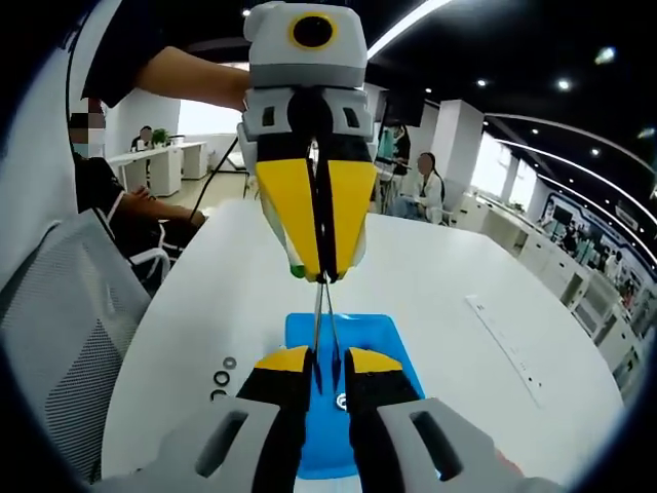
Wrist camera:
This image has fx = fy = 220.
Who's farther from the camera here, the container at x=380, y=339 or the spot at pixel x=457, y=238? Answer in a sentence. Depth comparison of the container at x=380, y=339 and the spot at pixel x=457, y=238: the farther is the spot at pixel x=457, y=238.
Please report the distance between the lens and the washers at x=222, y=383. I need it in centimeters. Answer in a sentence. In this image, the depth of the washers at x=222, y=383 is roughly 17.4cm.
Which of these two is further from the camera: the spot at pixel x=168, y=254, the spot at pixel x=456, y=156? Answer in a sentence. Depth comparison of the spot at pixel x=168, y=254 and the spot at pixel x=456, y=156: the farther is the spot at pixel x=456, y=156.
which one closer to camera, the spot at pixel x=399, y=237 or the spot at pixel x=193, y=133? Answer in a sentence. From the camera's viewpoint, the closer of the spot at pixel x=399, y=237 and the spot at pixel x=193, y=133 is the spot at pixel x=399, y=237.
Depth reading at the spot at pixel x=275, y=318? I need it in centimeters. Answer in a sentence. By my estimate, the spot at pixel x=275, y=318 is 27.3cm from the camera.
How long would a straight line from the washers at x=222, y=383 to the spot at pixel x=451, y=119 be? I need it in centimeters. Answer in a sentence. Between the washers at x=222, y=383 and the spot at pixel x=451, y=119, the distance is 455.5cm.
